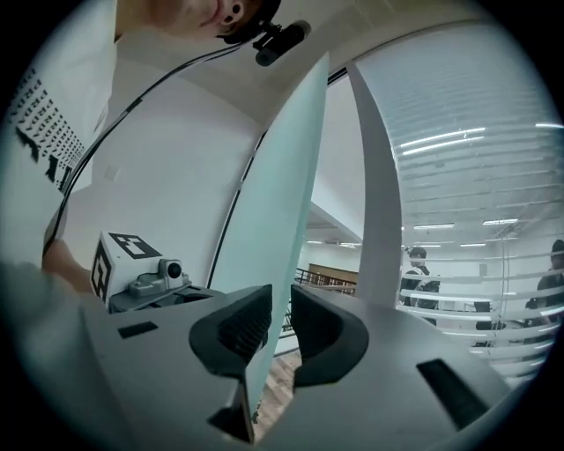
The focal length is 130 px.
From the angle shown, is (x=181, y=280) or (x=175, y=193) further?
(x=175, y=193)

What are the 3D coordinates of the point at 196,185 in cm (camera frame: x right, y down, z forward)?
(-53.1, -23.5, 72.6)

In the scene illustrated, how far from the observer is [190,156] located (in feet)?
2.26

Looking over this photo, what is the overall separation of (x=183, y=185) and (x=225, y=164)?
299 millimetres

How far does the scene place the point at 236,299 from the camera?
77 millimetres

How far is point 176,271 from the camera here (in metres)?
0.13

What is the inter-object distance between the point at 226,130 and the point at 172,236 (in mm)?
792

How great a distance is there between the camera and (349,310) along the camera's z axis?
67mm

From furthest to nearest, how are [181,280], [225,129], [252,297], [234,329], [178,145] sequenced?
[225,129] → [178,145] → [181,280] → [252,297] → [234,329]

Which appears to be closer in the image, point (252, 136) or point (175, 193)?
point (175, 193)

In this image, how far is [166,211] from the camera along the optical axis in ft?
2.09

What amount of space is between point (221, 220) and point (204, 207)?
13.5 cm

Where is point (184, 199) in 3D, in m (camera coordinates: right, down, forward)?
(-0.593, -0.144, 0.692)

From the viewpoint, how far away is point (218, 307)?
66 mm

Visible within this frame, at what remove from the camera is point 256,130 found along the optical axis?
901 millimetres

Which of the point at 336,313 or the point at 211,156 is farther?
the point at 211,156

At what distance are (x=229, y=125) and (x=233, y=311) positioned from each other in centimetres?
110.8

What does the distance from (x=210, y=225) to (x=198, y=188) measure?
0.799ft

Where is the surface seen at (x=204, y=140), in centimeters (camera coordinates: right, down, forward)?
(-51.3, -54.7, 72.1)

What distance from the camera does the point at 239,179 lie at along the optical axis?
2.841ft

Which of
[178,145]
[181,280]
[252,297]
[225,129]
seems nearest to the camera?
[252,297]

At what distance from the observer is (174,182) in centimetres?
65.1

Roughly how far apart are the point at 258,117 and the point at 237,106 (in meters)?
0.19
